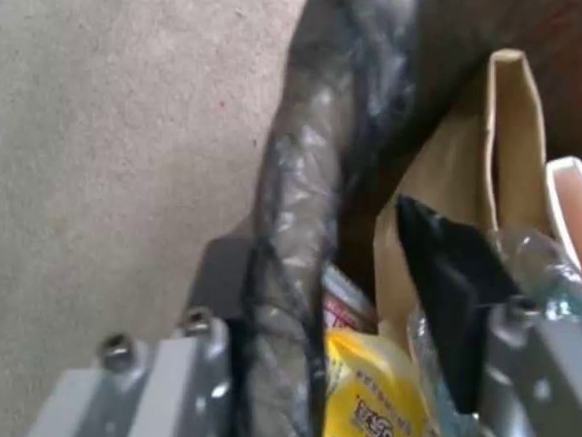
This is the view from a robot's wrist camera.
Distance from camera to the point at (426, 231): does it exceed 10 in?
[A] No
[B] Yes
[A] No
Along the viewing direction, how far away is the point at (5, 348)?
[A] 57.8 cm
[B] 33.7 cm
[B] 33.7 cm
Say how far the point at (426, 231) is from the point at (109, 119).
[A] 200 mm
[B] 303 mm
[B] 303 mm
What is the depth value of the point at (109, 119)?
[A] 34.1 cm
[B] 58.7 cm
[A] 34.1 cm
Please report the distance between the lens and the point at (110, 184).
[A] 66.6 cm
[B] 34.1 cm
[B] 34.1 cm
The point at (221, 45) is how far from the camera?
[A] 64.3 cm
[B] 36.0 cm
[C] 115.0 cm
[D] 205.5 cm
[B] 36.0 cm
